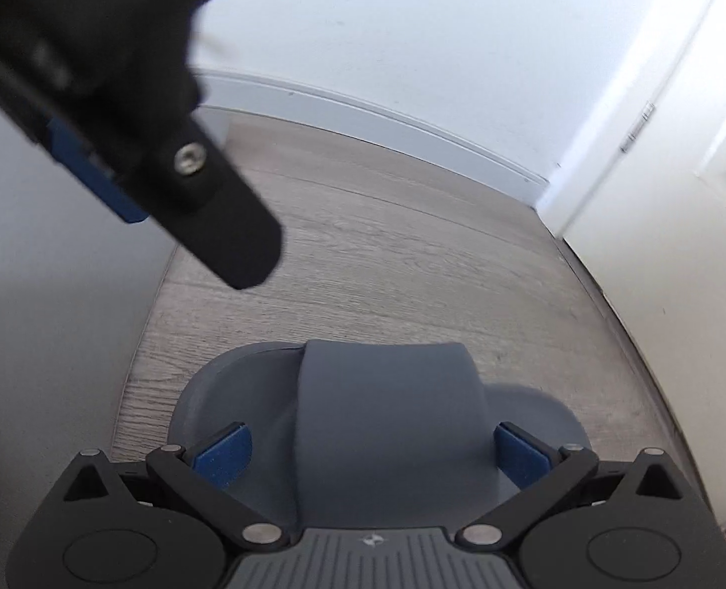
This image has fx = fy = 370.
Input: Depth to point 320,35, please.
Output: Maybe 453 millimeters.
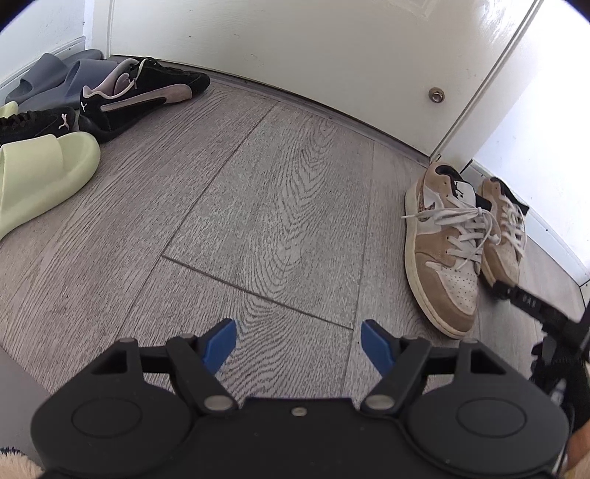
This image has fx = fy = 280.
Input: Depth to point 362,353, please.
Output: Maybe 243 millimeters.
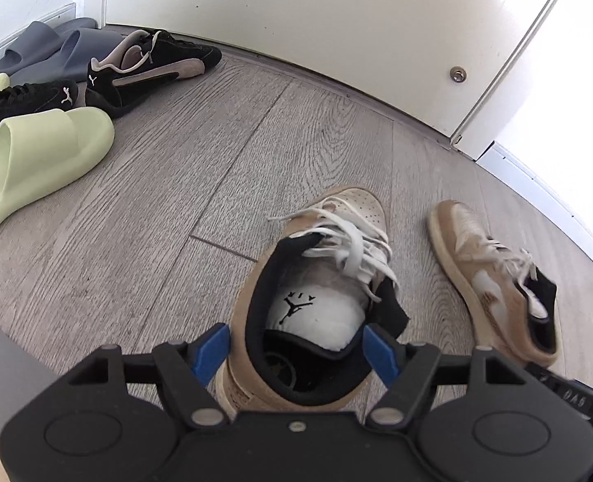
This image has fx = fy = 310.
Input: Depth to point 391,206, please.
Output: Maybe 375 millimeters.
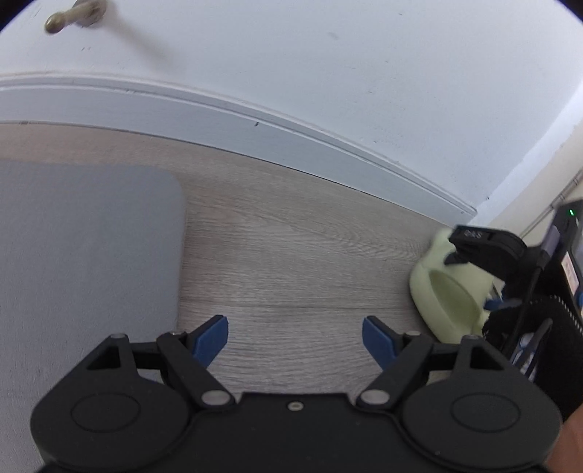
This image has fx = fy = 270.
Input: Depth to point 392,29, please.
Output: Maybe 215 millimeters.
